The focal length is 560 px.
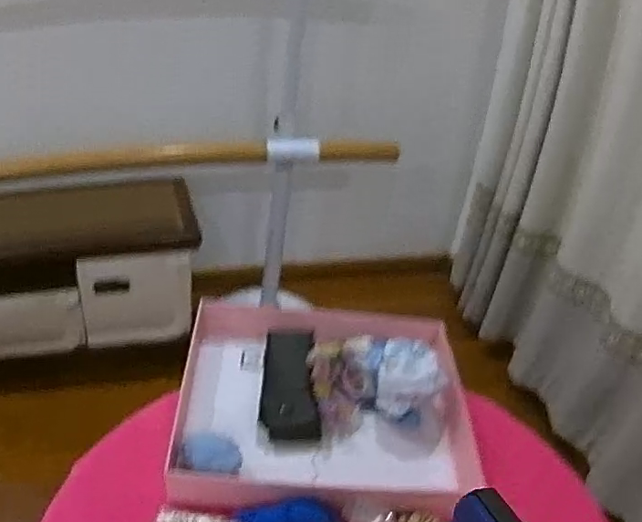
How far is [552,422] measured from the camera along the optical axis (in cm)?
158.0

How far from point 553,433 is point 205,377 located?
129.9cm

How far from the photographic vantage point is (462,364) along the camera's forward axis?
1.740m

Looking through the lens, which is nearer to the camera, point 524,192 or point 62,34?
point 62,34

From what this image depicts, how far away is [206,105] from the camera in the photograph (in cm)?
150.5

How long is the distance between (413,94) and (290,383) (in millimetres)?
1306

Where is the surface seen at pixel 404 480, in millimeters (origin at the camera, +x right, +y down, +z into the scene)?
(91, 219, 558)

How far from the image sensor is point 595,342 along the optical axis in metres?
1.406

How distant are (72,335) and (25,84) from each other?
0.686 meters

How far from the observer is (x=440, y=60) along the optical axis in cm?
165.3

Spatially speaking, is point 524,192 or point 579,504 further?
point 524,192

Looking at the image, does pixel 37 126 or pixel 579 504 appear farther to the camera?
pixel 37 126

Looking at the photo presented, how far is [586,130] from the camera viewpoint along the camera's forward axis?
4.573 ft

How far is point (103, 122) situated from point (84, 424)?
803 mm

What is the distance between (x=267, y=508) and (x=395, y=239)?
161.7 cm

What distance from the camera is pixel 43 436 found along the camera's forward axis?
1.294m

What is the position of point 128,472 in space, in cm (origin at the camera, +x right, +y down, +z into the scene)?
(-18.5, 20.7, 51.6)

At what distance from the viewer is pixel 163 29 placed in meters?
1.341

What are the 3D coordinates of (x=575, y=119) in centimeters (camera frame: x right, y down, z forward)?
(67.8, -37.8, 138.6)

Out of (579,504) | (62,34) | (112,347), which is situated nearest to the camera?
(579,504)

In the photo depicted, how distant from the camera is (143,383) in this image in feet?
4.951

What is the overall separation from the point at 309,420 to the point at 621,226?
3.679 feet

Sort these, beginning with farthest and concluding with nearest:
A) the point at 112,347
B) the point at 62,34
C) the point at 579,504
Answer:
the point at 112,347 → the point at 62,34 → the point at 579,504
